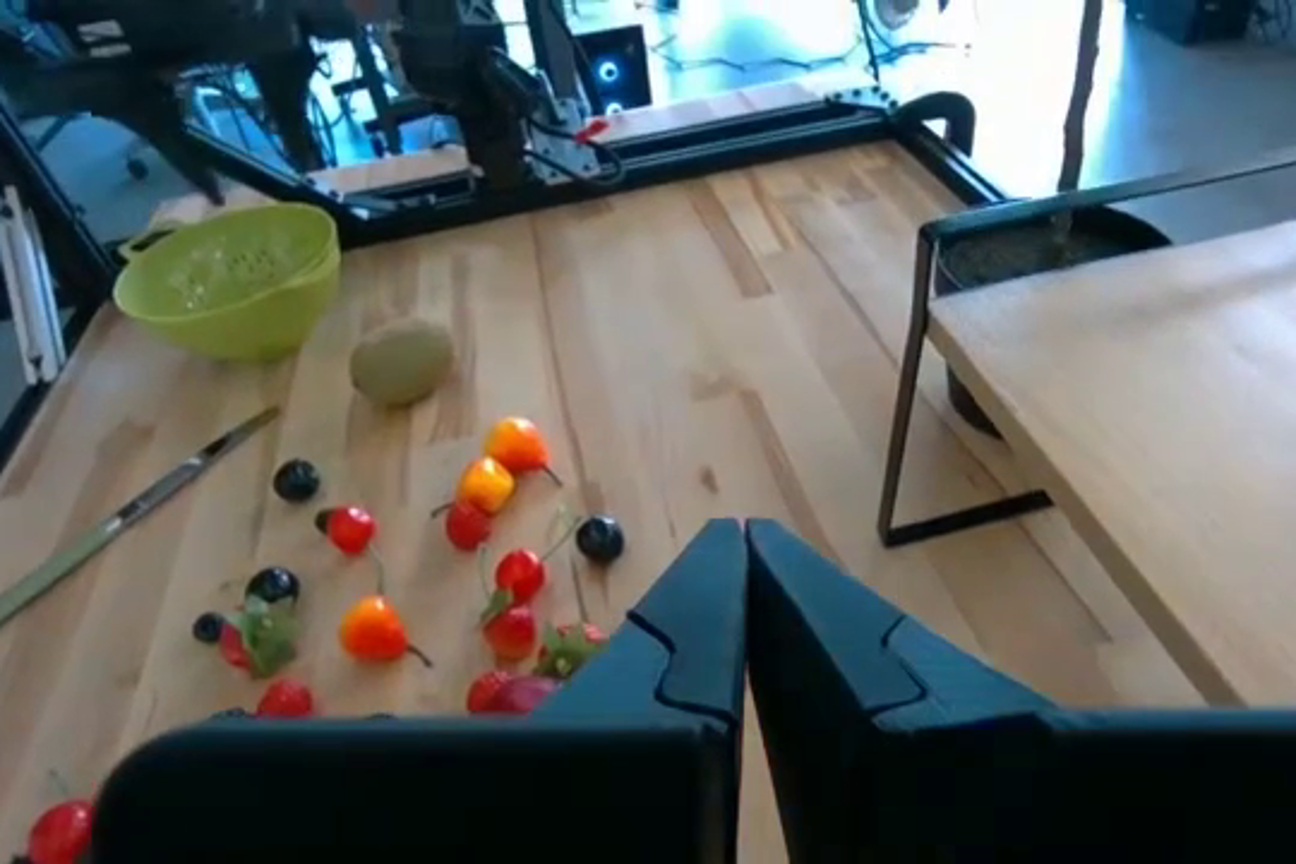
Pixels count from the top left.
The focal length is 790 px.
(1) With y growing downward, would a filter keeping objects whose y is greater than the y of the fruit near (294, 481) keep the green colander?
Solution: no
(2) Cutting away the image from the bottom up, is the fruit near (294, 481) gone before the green colander?
Solution: yes
